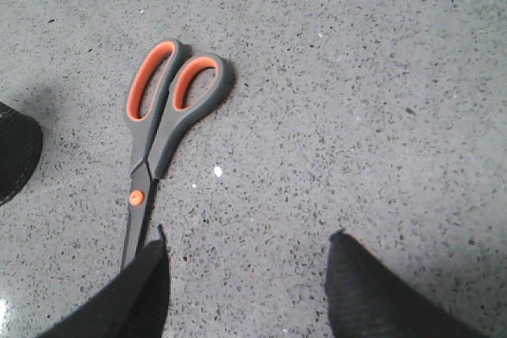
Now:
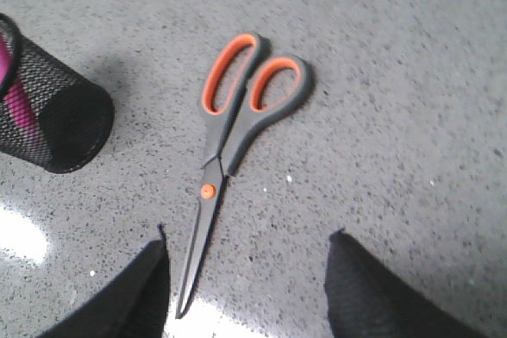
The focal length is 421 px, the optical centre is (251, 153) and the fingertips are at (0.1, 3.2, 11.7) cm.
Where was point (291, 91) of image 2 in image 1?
[212, 86]
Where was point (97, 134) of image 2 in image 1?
[26, 162]
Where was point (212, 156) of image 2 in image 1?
[139, 162]
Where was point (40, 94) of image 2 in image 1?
out of view
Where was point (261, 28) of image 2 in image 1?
[182, 36]
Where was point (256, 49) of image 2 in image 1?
[175, 53]
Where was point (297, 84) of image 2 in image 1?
[217, 78]
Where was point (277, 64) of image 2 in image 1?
[196, 64]
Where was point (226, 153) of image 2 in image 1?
[152, 156]
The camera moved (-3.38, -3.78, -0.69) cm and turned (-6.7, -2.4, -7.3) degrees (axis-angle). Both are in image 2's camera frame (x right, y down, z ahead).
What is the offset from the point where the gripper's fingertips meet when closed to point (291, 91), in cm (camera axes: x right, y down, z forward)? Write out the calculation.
In image 1: (212, 86)
Lens distortion: small
With the camera's turn undone = (212, 86) rotated by (6.7, 2.4, 7.3) degrees = (241, 31)
Shift in y = 31 - 91 = -60 px
Pixels from centre = 31 - 153 = -122 px
Depth = (focal length × move down - pixels from centre × move ahead) / shift = (421 × (-3.78) - (-122) × (-0.69)) / (-60) = (-1591.38 - 84.18) / (-60) = -1675.56 / (-60) = 27.9 cm
Right of the camera = (x - centre x) × depth / focal length = (291 - 251) × 27.9 / 421 = 2.7 cm
Down from the camera = (y - centre y) × depth / focal length = (91 - 153) × 27.9 / 421 = -4.1 cm
From the fingertips = (right, down, depth) - fingertips = (2.7, -4.1, 27.9) - (0.1, 3.2, 11.7) = (2.6, -7.3, 16.2) cm
Between the fingers? no
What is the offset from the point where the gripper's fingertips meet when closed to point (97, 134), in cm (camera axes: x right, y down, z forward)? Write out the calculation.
In image 1: (26, 162)
Lens distortion: small
With the camera's turn undone = (26, 162) rotated by (6.7, 2.4, 7.3) degrees = (50, 86)
Shift in y = 86 - 134 = -48 px
Pixels from centre = 86 - 153 = -67 px
Depth = (focal length × move down - pixels from centre × move ahead) / shift = (421 × (-3.78) - (-67) × (-0.69)) / (-48) = (-1591.38 - 46.23) / (-48) = -1637.61 / (-48) = 34.1 cm
Right of the camera = (x - centre x) × depth / focal length = (97 - 251) × 34.1 / 421 = -12.5 cm
Down from the camera = (y - centre y) × depth / focal length = (134 - 153) × 34.1 / 421 = -1.5 cm
From the fingertips = (right, down, depth) - fingertips = (-12.5, -1.5, 34.1) - (0.1, 3.2, 11.7) = (-12.6, -4.7, 22.4) cm
Between the fingers? no
